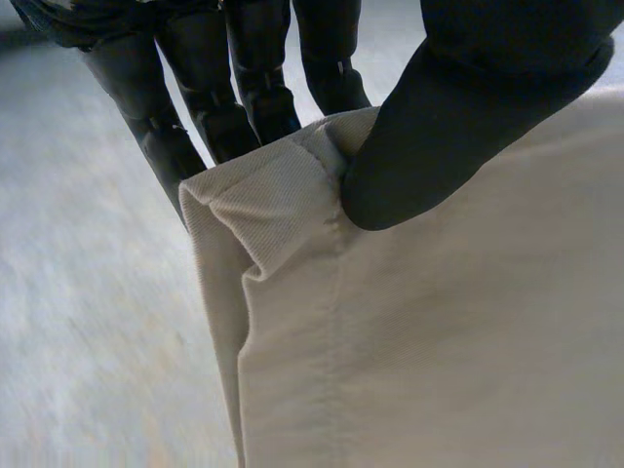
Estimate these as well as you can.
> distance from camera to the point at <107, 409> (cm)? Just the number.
53.3
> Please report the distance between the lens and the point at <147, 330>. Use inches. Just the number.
23.1
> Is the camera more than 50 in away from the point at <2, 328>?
no
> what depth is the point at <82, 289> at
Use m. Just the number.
0.619
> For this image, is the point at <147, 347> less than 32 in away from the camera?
yes
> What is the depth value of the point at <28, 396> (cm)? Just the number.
53.6
